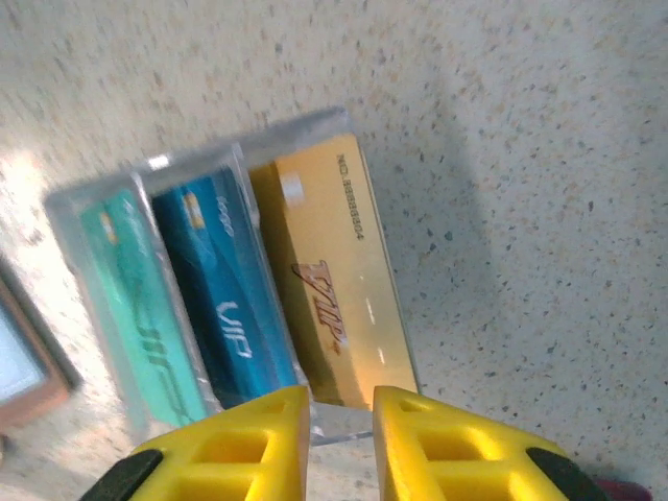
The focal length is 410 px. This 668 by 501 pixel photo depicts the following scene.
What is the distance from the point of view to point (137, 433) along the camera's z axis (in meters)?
0.19

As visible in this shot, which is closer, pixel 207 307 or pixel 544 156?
pixel 207 307

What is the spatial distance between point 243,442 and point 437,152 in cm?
14.8

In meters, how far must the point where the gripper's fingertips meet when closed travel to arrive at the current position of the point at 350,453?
0.12

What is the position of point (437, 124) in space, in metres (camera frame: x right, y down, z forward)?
(0.045, -0.057, 0.179)

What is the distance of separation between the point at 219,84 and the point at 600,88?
169mm

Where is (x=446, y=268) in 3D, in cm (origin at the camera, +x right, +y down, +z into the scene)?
(5.1, 0.6, 18.9)

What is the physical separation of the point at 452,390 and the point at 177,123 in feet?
0.57

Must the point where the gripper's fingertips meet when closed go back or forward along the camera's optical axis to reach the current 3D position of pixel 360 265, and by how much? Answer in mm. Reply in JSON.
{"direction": "forward", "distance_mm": 31}

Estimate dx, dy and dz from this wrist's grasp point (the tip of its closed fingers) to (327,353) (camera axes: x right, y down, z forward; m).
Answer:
(-0.004, -0.001, 0.048)

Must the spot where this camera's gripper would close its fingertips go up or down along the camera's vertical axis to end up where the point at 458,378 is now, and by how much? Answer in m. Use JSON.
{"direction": "down", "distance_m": 0.025}

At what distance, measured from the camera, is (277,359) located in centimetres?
13.4

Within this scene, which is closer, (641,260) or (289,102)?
(289,102)

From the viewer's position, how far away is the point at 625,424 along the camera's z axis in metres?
0.21

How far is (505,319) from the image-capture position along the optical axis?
19.5cm

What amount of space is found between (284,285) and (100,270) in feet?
0.26

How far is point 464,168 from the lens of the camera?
18.3 cm

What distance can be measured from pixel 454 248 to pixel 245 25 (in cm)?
13.2

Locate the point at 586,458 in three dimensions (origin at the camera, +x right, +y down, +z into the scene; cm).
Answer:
(13.0, 10.6, 20.9)

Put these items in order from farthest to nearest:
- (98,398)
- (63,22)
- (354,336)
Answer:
1. (98,398)
2. (63,22)
3. (354,336)

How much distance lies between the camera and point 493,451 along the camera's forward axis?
0.06m

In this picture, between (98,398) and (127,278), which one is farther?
(98,398)

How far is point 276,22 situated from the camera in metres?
0.17

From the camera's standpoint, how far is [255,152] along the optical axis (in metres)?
0.12

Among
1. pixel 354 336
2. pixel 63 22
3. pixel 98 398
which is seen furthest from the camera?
pixel 98 398

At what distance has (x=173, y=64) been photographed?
0.551 feet

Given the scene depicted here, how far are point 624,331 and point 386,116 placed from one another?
6.20 inches
